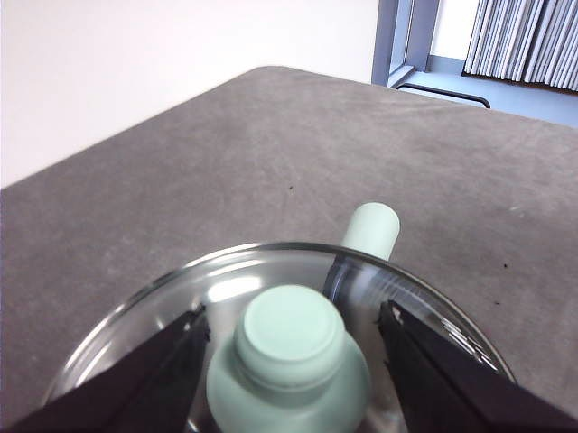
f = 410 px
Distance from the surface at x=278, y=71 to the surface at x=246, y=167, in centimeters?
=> approx. 36.7 centimeters
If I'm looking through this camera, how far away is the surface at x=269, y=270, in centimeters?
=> approx. 19.2 centimeters
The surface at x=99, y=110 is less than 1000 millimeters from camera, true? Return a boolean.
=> true
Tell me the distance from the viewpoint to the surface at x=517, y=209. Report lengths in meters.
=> approx. 0.465 meters
